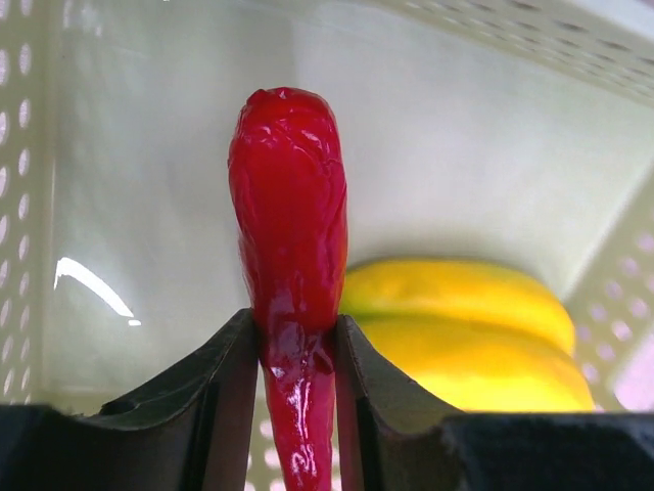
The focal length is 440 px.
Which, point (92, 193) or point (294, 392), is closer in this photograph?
point (294, 392)

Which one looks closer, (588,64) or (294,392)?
(294,392)

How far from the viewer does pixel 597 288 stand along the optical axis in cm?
24.7

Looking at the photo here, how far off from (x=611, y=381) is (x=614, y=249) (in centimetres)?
7.0

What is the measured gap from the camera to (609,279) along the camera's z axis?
0.241 metres

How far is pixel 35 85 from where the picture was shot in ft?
0.402

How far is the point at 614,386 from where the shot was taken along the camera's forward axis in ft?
0.768

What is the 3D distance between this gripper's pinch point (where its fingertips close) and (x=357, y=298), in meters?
0.050

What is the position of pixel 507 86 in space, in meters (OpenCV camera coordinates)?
(0.074, -0.065, 0.182)

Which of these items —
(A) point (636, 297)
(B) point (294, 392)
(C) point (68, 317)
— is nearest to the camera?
(B) point (294, 392)

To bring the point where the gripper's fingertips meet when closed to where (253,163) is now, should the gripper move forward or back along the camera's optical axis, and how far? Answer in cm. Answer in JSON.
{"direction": "back", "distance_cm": 4.9}

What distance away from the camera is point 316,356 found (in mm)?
124

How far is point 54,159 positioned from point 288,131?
0.098m

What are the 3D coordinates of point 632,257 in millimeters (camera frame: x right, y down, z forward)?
(160, 6, 232)

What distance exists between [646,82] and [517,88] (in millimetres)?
45

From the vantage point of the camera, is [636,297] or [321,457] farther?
[636,297]

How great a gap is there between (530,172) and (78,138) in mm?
191

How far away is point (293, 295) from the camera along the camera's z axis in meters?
0.114

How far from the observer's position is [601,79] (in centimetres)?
18.0

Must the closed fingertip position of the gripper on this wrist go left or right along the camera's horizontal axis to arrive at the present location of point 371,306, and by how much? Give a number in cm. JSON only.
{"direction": "right", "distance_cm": 2.9}

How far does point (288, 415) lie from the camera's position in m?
0.132

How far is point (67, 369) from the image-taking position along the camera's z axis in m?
0.195

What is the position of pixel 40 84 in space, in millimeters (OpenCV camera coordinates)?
(-84, -47, 126)

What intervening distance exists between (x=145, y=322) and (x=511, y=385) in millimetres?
157

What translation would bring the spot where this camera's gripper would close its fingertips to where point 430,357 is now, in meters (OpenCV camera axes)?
(0.050, 0.019, 0.025)

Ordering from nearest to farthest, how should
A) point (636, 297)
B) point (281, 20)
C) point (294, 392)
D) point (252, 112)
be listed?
point (252, 112), point (294, 392), point (281, 20), point (636, 297)

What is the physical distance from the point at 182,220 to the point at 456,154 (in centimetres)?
11.9
